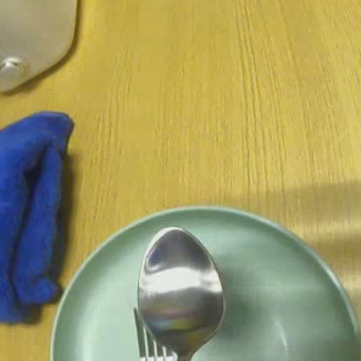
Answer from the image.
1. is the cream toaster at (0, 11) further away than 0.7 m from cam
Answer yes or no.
No
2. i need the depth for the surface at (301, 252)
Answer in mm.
Around 212 mm
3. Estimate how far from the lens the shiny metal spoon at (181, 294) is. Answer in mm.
Around 144 mm
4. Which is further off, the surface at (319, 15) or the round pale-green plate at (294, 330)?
The surface at (319, 15)
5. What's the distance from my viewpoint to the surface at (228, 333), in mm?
Around 224 mm
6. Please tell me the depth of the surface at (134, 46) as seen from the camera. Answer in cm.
Around 40.2 cm
